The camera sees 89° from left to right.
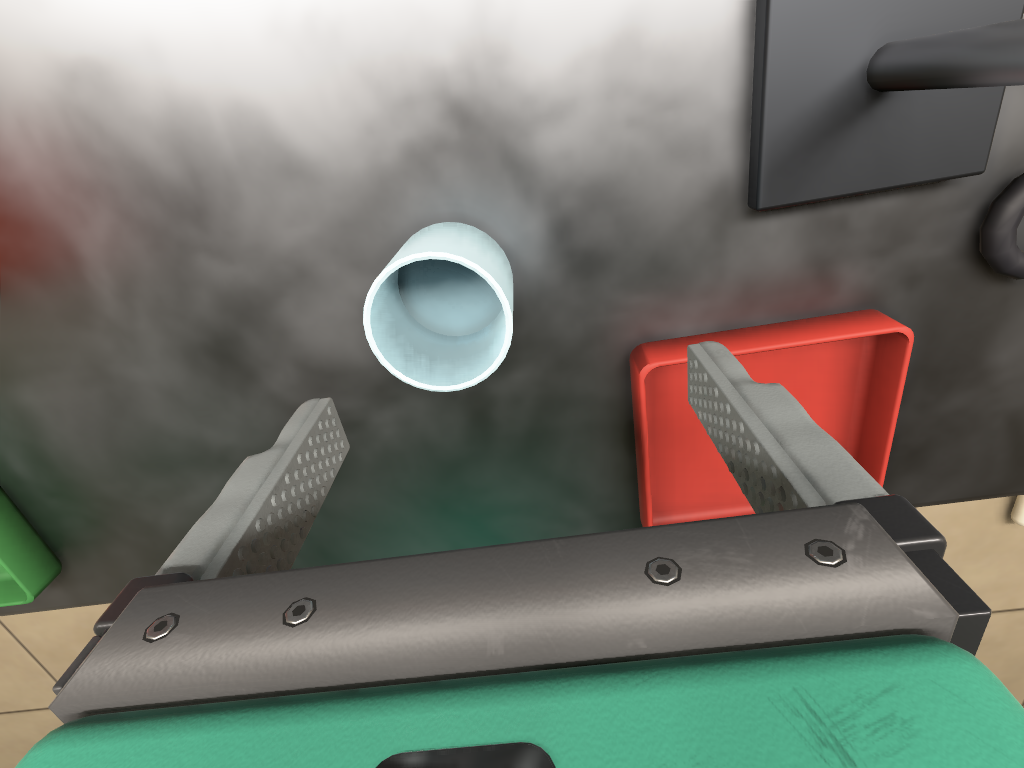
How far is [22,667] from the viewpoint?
174.6 cm

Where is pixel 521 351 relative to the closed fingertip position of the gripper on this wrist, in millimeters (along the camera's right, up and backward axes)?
(5, 21, -93)

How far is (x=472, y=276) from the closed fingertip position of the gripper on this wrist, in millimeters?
92

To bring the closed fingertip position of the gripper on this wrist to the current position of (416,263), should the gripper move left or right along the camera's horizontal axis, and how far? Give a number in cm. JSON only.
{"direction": "left", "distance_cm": 4.3}

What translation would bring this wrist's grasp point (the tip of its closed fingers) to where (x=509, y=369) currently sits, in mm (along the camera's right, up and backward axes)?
(-1, 12, -98)

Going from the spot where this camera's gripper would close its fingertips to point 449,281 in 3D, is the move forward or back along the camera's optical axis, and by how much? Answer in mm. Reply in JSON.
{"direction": "forward", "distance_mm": 74}

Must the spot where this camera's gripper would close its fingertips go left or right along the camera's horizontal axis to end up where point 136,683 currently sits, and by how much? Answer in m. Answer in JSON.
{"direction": "left", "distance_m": 0.048}

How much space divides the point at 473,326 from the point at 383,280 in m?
0.07

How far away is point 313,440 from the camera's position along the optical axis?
5.78 inches

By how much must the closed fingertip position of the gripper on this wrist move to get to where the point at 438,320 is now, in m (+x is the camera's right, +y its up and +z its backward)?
(-0.034, 0.035, -0.083)

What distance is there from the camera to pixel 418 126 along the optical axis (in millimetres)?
211

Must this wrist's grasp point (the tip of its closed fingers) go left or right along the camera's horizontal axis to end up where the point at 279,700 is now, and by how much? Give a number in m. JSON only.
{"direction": "left", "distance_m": 0.027}

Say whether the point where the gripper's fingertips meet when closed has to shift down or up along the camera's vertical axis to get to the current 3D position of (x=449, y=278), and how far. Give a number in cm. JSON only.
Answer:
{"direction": "up", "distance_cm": 5.3}

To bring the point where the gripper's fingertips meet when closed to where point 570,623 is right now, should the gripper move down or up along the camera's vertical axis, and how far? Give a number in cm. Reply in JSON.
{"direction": "down", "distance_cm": 2.5}

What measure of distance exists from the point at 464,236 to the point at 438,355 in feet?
0.17

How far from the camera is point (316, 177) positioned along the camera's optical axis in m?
0.22

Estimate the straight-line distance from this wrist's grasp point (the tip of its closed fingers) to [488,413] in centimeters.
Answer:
11.1

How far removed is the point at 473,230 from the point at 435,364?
0.06 meters

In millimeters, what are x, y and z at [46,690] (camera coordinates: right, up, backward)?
(-1624, -1069, -1806)

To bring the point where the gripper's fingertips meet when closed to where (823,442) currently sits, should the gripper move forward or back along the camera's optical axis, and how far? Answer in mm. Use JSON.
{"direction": "back", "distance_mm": 60}
